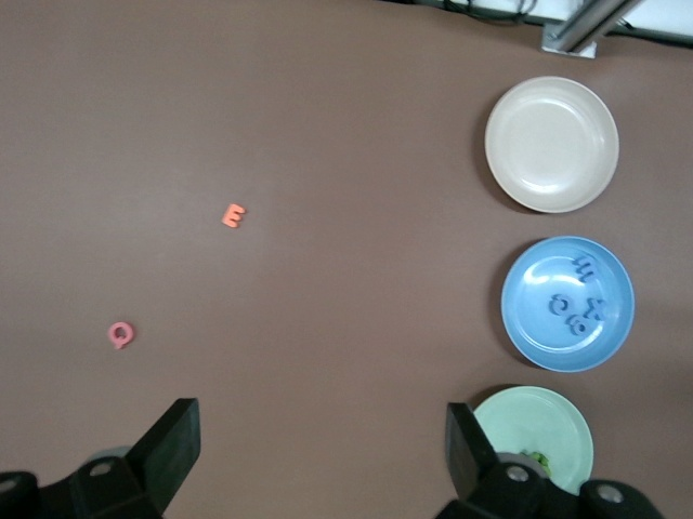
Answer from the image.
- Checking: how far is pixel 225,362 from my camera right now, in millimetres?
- 610 millimetres.
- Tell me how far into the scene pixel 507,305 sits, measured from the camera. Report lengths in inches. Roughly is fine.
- 24 inches.
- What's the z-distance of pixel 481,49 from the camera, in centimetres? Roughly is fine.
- 63 centimetres.
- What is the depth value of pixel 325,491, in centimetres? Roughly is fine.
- 61 centimetres.
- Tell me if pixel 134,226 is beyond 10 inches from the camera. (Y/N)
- Y.
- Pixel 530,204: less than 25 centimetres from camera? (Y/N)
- N.
